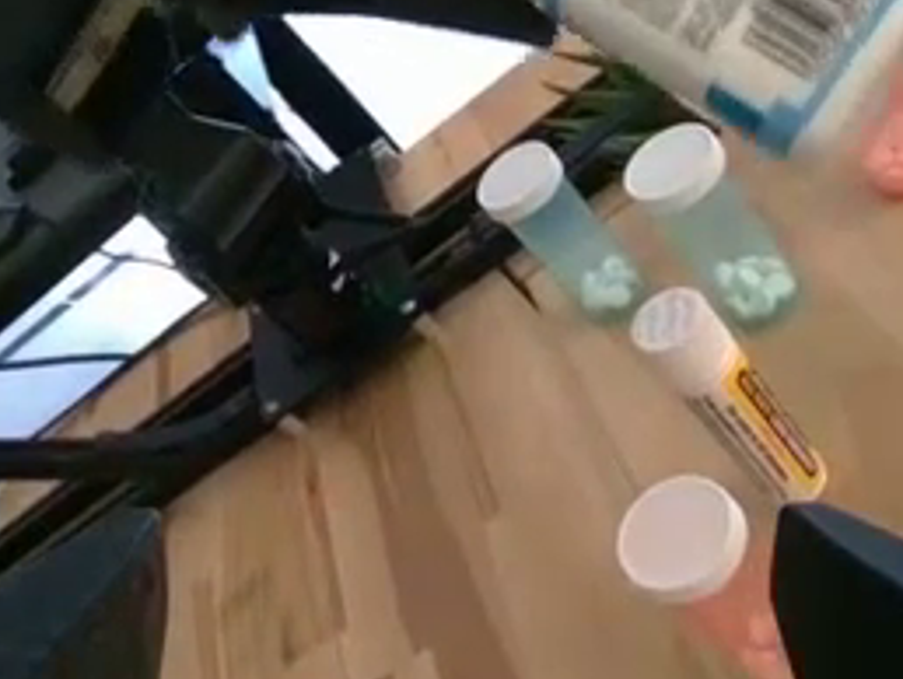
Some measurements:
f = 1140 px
Operator: Would you mind estimating how wide the cap at <680, 544> is?
Robot: 2.7 cm
